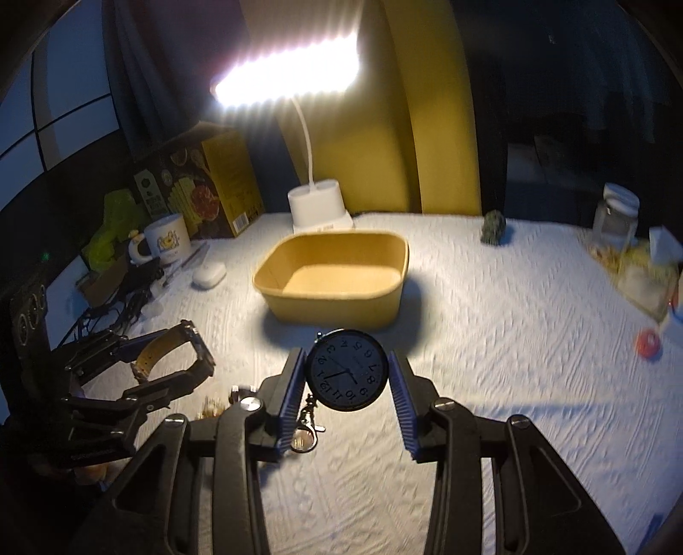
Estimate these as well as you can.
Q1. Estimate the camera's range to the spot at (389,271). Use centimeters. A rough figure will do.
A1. 32

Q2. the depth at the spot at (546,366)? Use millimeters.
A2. 181

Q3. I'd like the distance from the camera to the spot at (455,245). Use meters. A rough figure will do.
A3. 0.35

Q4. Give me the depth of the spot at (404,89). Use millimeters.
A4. 305

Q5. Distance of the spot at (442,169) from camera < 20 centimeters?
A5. Nope.

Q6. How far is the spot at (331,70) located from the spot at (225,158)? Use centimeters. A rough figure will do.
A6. 31

